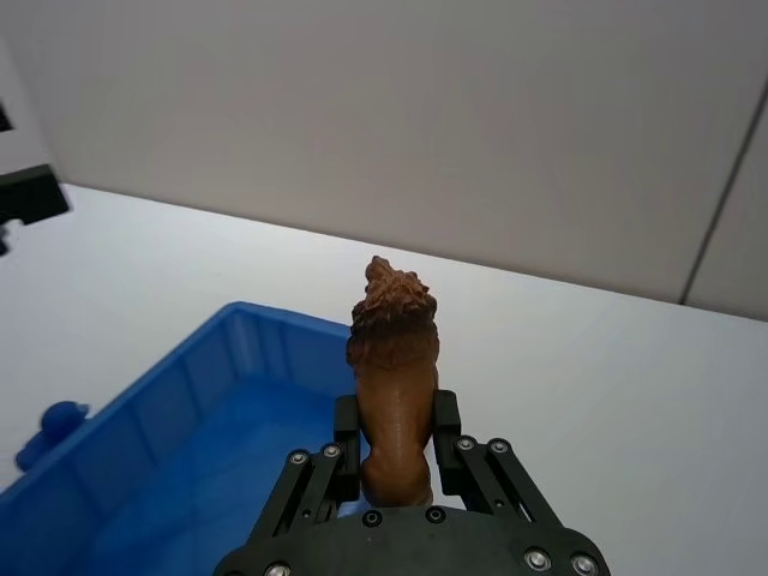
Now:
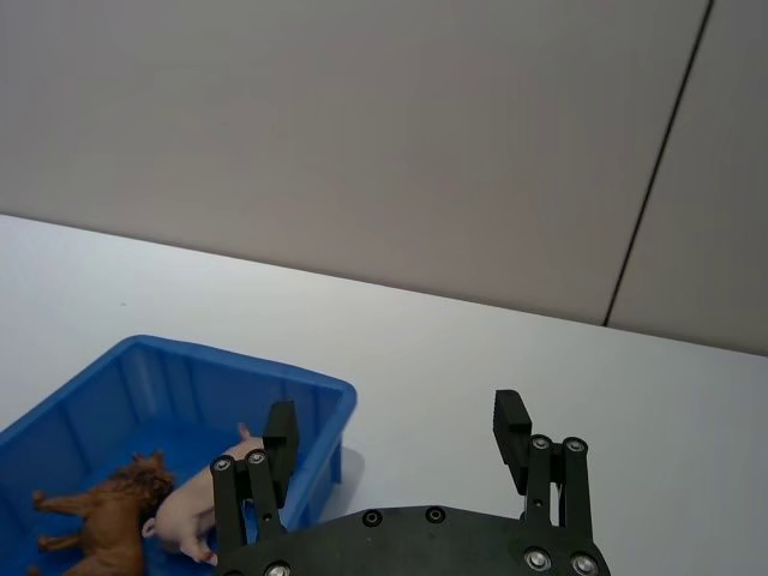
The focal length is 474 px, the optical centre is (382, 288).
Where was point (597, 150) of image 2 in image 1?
[681, 124]
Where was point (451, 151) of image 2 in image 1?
[527, 128]
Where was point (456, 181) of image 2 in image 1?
[531, 158]
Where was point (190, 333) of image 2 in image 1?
[277, 301]
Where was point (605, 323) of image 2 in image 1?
[682, 301]
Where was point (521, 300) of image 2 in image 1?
[594, 277]
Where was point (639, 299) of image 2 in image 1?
[721, 278]
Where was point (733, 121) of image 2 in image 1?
out of view
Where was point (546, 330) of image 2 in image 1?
[619, 307]
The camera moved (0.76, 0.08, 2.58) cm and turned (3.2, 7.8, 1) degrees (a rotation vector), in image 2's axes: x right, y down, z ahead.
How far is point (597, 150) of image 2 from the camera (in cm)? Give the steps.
Same point in image 1: (681, 124)
Lens distortion: small
Without the rotation = (681, 124) rotated by (-3.2, -7.8, -1) degrees = (591, 159)
Parallax in y = 159 - 150 = 9 px, too small to triangulate
Depth ≈ 42.6 cm
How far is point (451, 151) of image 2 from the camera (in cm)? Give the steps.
Same point in image 1: (527, 128)
Lens distortion: small
Without the rotation = (527, 128) rotated by (-3.2, -7.8, -1) degrees = (455, 160)
Parallax in y = 160 - 151 = 9 px, too small to triangulate
Depth ≈ 46.6 cm
